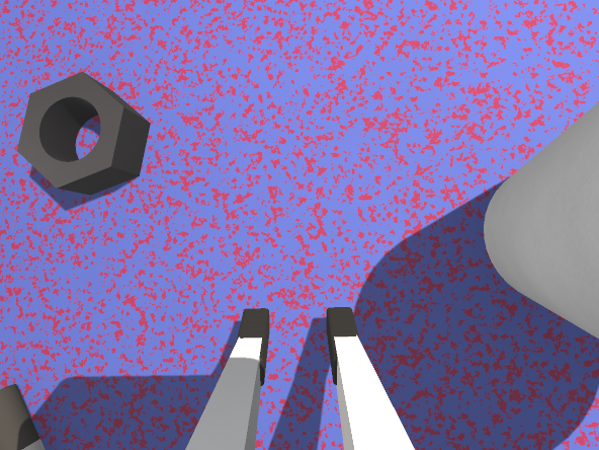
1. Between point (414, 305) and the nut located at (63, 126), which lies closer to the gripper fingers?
Point (414, 305).
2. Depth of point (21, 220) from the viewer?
17.4 cm.
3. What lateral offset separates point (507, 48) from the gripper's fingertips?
Right 7.9 cm.
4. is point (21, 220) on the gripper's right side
No.
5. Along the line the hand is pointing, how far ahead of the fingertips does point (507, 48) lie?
4.1 cm.
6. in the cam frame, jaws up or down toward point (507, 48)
Up.
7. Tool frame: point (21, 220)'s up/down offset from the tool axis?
Up 2.2 cm.
